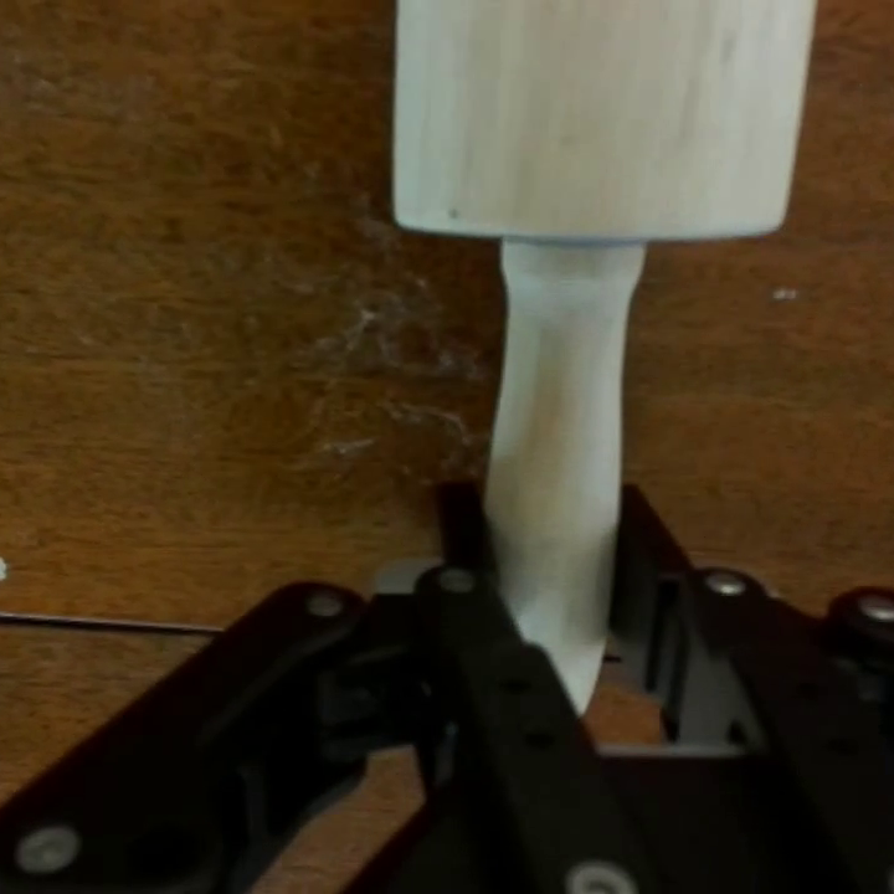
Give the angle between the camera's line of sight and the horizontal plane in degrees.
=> 71
